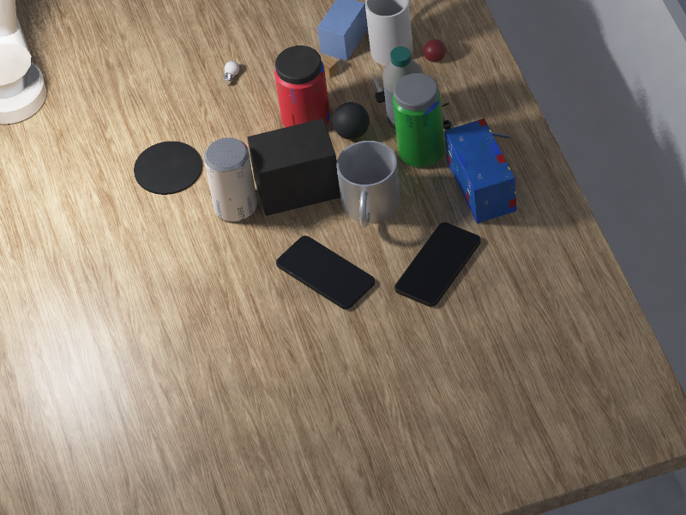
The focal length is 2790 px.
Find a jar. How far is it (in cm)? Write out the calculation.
Location: (301, 86)
Edge pixels: (296, 45), (306, 121)
Size in pixels = √((306 - 296)² + (121 - 45)²) = 77 px
Actual size ≈ 11.6 cm
Depth = focal length · actual size / size in pixels = 2790 · 11.6 / 77 = 420.3 cm
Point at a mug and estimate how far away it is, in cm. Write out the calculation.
Location: (369, 182)
Edge pixels: (364, 140), (373, 222)
Size in pixels = √((373 - 364)² + (222 - 140)²) = 82 px
Actual size ≈ 12.2 cm
Depth = focal length · actual size / size in pixels = 2790 · 12.2 / 82 = 415.1 cm
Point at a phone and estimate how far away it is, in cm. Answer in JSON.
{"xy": [437, 264], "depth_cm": 405.0}
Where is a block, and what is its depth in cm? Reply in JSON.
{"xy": [330, 66], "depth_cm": 429.9}
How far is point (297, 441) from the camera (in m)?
3.882
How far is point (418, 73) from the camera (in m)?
4.110
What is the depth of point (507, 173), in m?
4.059
